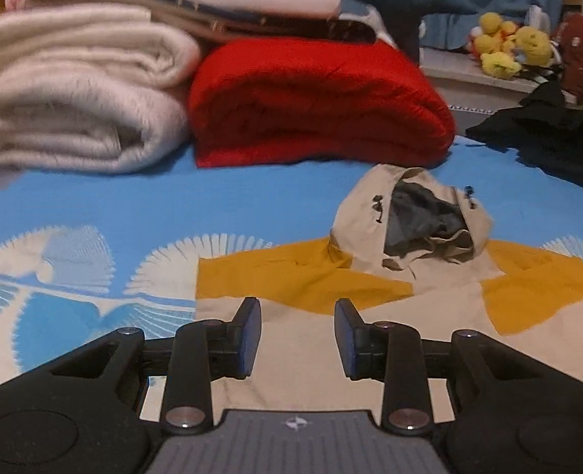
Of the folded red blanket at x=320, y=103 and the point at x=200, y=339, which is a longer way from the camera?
Between the folded red blanket at x=320, y=103 and the point at x=200, y=339, the one lying at greater depth is the folded red blanket at x=320, y=103.
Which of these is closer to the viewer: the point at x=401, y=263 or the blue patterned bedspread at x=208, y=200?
Checking the point at x=401, y=263 against the blue patterned bedspread at x=208, y=200, the one with less depth is the point at x=401, y=263.
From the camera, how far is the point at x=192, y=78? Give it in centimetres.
Seen from the camera, the point at x=192, y=78 lies at a depth of 76.1 centimetres.
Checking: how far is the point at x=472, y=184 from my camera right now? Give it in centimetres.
The estimated depth of the point at x=472, y=184 from the camera is 75.2 centimetres.
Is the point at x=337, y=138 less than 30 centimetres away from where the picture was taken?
No
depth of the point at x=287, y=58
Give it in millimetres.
The range from the camera to the point at x=287, y=58 is 671 millimetres.
